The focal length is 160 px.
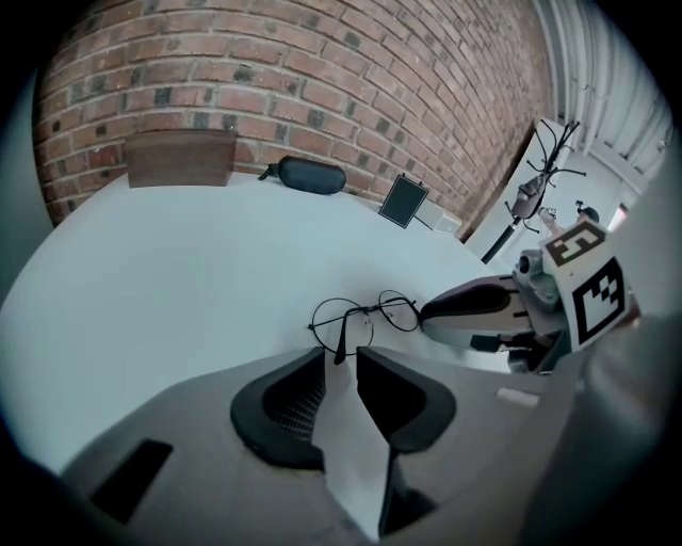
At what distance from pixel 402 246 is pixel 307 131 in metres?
0.358

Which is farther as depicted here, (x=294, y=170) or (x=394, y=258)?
(x=294, y=170)

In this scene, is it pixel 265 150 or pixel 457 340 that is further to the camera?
pixel 265 150

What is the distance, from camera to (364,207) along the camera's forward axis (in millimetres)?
425

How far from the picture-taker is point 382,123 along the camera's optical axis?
0.360 metres

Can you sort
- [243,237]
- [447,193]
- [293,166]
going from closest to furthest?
[243,237] → [293,166] → [447,193]

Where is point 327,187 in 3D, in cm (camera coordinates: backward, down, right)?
(-35.3, -19.2, -3.1)

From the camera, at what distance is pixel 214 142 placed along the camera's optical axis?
17.9 centimetres

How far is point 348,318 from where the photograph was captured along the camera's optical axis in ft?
0.491

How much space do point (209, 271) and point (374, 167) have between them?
525mm

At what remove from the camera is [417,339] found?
15.9 cm

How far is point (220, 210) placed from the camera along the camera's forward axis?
7.49 inches

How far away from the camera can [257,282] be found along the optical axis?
13.9cm

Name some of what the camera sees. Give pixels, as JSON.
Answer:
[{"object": "brick wall", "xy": [321, 85]}]

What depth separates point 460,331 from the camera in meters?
0.116

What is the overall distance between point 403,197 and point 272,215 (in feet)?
1.037

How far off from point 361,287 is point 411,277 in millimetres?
108

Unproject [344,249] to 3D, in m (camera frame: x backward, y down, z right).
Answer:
(-0.232, -0.029, 0.006)
